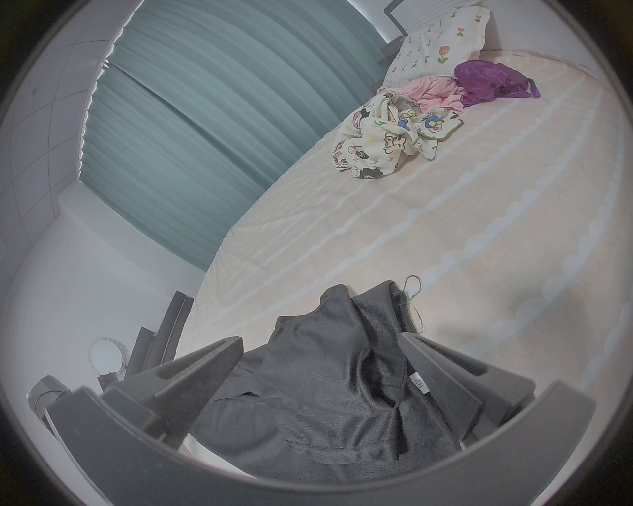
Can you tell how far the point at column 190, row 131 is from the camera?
The camera is 108.5 cm from the point at column 190, row 131.

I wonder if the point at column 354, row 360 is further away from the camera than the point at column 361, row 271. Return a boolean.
false

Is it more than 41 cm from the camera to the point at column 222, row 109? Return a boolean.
true

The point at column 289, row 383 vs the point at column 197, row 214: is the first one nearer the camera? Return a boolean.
true

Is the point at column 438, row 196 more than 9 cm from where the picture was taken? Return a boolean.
true

